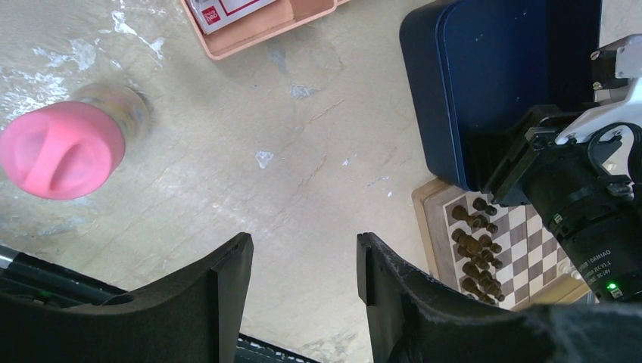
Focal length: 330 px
Distance the end effector must still advance to come level with the dark blue tray located at <498, 52>? Answer: 264 mm
L/R offset to the dark blue tray located at <498, 52> from the tips? Answer: right 198 mm
